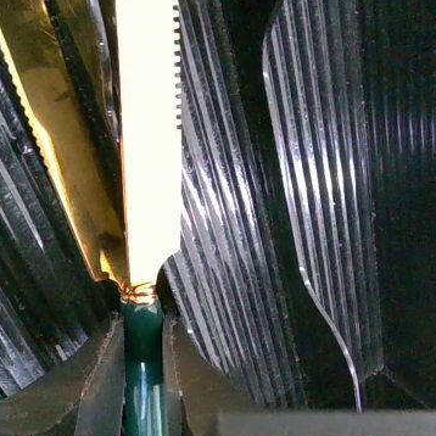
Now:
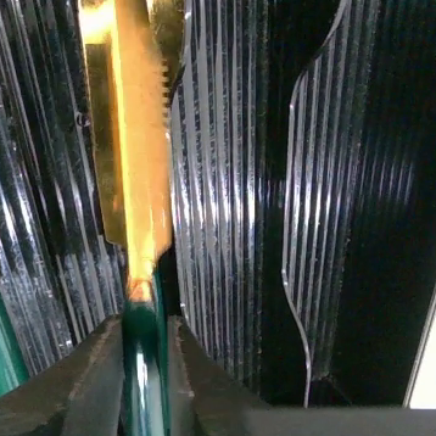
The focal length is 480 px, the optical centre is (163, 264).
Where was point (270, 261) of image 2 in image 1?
[285, 258]
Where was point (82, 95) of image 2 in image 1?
[11, 119]
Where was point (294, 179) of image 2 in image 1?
[291, 159]
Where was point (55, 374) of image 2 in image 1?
on the gripper
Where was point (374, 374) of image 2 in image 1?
out of view
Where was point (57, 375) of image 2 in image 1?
on the gripper
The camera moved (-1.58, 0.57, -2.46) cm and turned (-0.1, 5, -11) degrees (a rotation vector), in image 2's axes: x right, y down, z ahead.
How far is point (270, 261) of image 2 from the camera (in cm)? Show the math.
In image 1: (285, 258)
Lens distortion: small
Without the rotation = (285, 258) rotated by (0.1, -5, 11) degrees = (241, 276)
Parallax in x = 241 - 270 = -29 px
Pixels from centre = 241 - 163 = 78 px
Depth = (focal length * move right - pixels from centre * move ahead) / parallax = (480 * (-1.58) - 78 * (-2.46)) / (-29) = (-758.4 - (-191.88)) / (-29) = -566.52 / (-29) = 19.5 cm
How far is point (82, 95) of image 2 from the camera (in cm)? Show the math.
In image 1: (11, 119)
Lens distortion: small
Without the rotation = (11, 119) rotated by (0.1, -5, 11) degrees = (-4, 83)
Parallax in x = -4 - 82 = -86 px
Pixels from centre = -4 - 163 = -167 px
Depth = (focal length * move right - pixels from centre * move ahead) / parallax = (480 * (-1.58) - (-167) * (-2.46)) / (-86) = (-758.4 - 410.82) / (-86) = -1169.22 / (-86) = 13.6 cm
